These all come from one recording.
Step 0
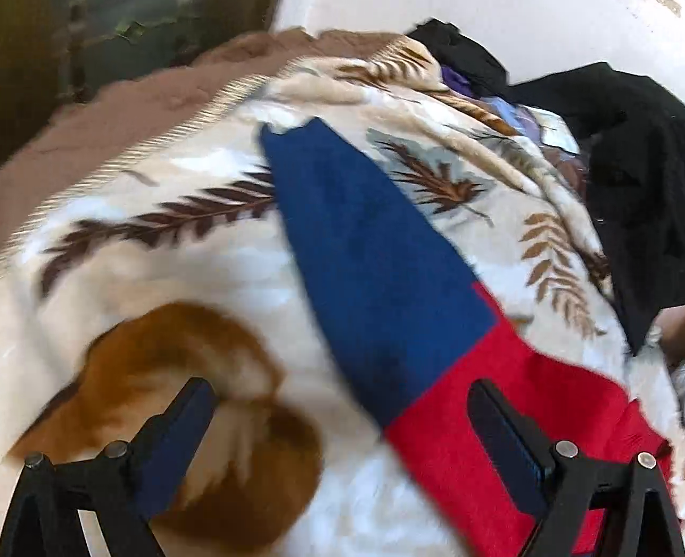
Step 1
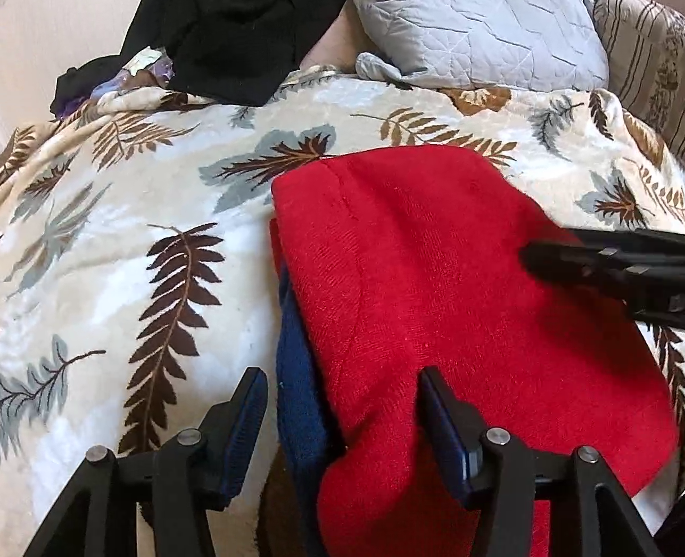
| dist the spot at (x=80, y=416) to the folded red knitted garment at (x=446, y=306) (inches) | 8.4 |
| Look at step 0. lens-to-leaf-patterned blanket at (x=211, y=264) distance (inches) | 6.4 |
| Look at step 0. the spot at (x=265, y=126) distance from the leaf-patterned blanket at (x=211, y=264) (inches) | 5.6 |
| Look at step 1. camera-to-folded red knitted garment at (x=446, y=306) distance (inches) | 4.9 |
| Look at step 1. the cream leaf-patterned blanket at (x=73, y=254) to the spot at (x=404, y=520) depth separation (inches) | 5.3 |
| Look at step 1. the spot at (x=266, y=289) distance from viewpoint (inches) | 8.0 |
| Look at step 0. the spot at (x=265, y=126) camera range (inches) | 9.6 |
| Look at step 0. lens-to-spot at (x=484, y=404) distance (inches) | 3.6 |
